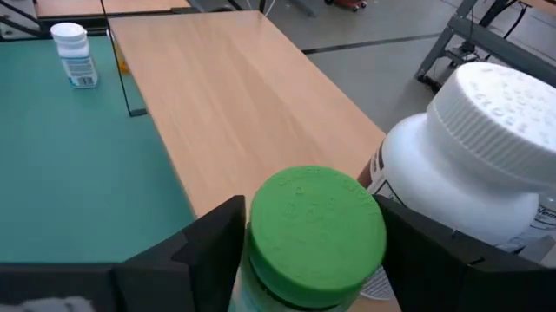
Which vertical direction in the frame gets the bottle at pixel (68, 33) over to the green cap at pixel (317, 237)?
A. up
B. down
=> B
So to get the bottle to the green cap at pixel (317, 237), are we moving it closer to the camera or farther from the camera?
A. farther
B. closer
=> B
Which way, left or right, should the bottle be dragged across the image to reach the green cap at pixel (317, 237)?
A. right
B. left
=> A
